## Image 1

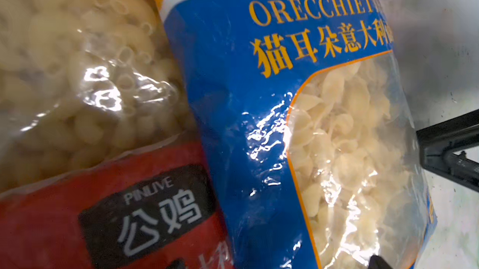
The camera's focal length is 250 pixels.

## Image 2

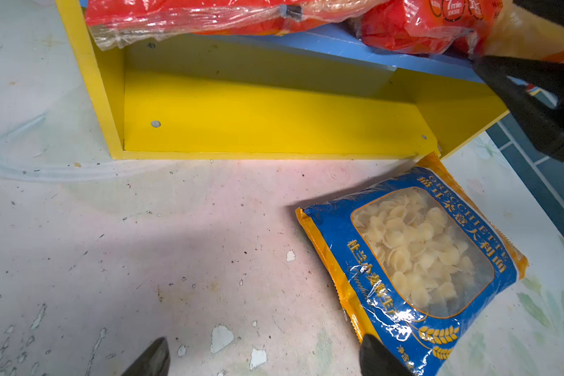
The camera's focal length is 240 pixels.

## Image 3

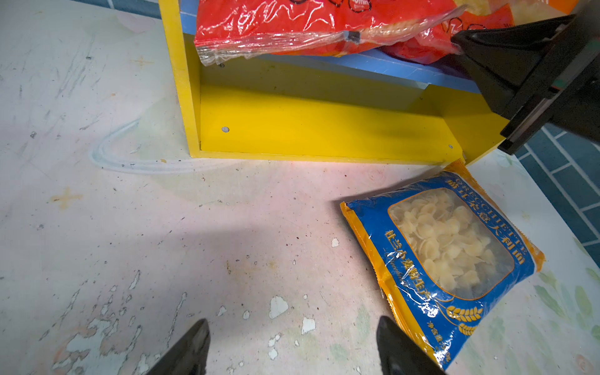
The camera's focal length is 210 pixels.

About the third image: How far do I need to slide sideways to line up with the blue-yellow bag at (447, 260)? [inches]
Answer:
right by 7.2 inches
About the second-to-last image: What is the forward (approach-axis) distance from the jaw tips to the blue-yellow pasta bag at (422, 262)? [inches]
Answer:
approx. 5.2 inches
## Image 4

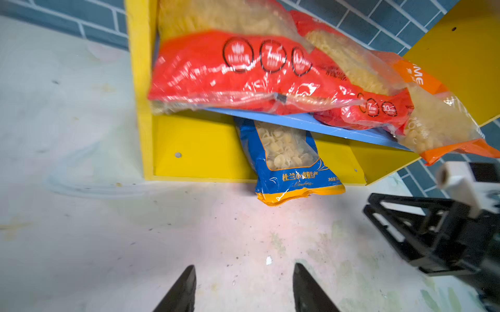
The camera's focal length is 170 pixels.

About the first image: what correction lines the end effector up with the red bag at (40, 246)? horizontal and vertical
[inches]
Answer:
left by 3.1 inches, then up by 0.5 inches
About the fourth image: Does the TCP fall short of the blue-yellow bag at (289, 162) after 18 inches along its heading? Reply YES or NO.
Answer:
NO
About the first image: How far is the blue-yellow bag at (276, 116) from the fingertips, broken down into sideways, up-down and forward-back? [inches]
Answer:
right by 0.1 inches, then up by 1.6 inches, then forward by 1.4 inches
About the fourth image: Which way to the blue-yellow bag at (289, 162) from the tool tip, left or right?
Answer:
right
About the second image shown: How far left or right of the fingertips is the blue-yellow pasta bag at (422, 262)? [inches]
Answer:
right by 6.5 inches
